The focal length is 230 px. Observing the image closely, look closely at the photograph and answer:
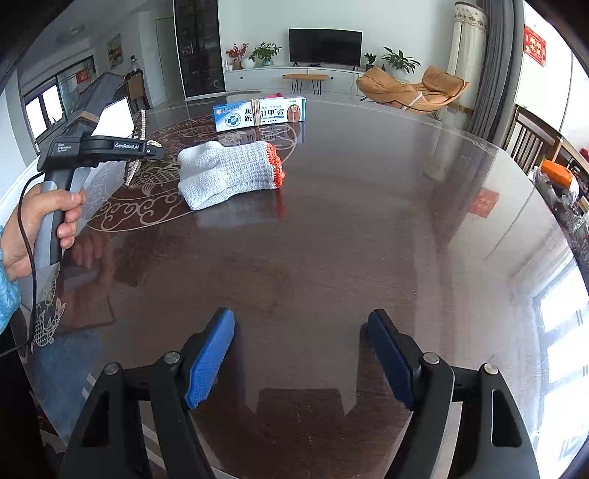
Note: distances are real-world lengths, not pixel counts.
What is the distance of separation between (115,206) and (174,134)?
20.5 cm

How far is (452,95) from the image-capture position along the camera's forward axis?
1.155 m

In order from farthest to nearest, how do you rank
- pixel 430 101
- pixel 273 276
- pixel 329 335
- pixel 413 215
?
pixel 430 101
pixel 413 215
pixel 273 276
pixel 329 335

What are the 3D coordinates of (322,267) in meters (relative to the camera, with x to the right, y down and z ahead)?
(0.016, 0.009, 0.145)

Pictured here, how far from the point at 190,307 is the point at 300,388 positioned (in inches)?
3.17

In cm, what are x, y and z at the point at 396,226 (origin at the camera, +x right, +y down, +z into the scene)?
(7.9, -2.1, 16.9)

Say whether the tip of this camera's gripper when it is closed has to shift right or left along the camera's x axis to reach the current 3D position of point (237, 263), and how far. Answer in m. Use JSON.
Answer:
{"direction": "left", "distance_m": 0.041}

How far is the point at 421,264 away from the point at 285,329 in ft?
0.343

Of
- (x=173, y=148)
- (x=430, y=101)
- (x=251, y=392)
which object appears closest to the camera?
(x=251, y=392)

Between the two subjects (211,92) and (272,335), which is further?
(211,92)

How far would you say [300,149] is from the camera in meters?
0.252

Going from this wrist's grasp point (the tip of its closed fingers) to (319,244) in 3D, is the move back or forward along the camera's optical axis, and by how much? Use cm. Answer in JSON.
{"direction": "forward", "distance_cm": 2.8}

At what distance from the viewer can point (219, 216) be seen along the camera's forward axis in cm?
17.8

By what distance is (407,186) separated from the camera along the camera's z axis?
0.206m

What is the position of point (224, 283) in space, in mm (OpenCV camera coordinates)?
(-46, 20, 138)

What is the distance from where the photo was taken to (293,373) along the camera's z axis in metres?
0.104

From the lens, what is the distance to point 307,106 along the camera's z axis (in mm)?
383

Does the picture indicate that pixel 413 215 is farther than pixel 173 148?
No

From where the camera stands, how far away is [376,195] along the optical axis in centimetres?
19.5

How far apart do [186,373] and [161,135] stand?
0.443 m

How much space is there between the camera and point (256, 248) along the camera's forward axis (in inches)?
6.13

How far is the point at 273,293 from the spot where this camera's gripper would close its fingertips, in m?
0.020

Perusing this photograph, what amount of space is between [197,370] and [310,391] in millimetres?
58

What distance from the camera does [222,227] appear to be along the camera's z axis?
0.556ft

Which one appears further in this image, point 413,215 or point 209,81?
point 209,81

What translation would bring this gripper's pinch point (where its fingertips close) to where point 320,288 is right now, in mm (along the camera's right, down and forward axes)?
(12, -15, 6)

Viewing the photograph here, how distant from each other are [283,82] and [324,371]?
3034 mm
